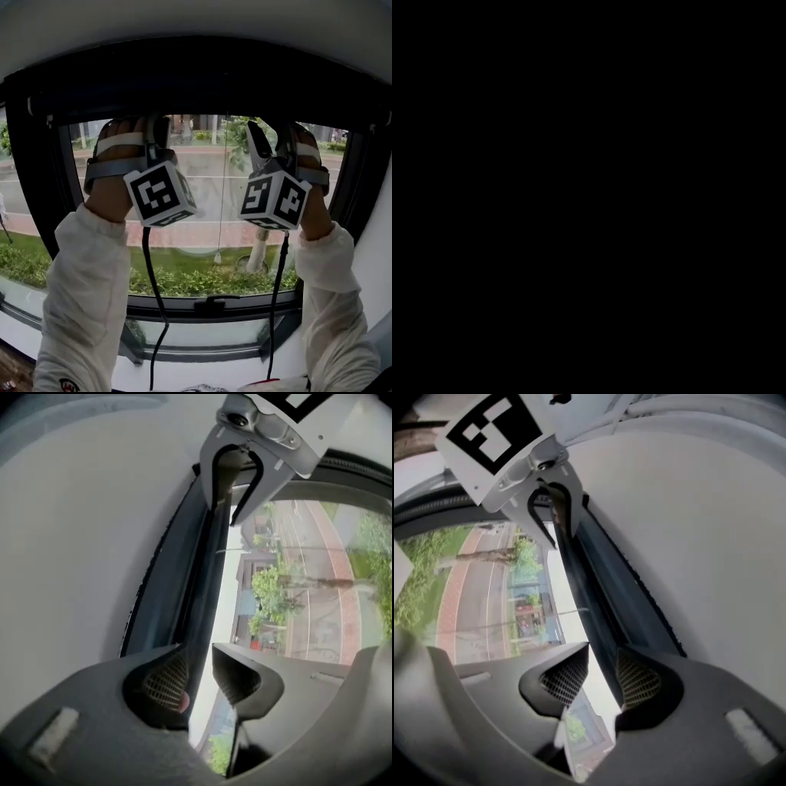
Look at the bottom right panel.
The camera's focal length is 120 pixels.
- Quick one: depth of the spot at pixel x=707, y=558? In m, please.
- Estimated at 0.103 m.
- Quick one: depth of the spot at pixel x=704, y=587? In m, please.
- Estimated at 0.111 m.
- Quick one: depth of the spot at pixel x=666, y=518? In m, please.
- Estimated at 0.145 m.
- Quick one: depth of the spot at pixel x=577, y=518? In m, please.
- Estimated at 0.141 m.
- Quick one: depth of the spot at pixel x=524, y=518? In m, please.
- Estimated at 0.110 m.
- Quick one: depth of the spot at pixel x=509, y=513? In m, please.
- Estimated at 0.097 m.
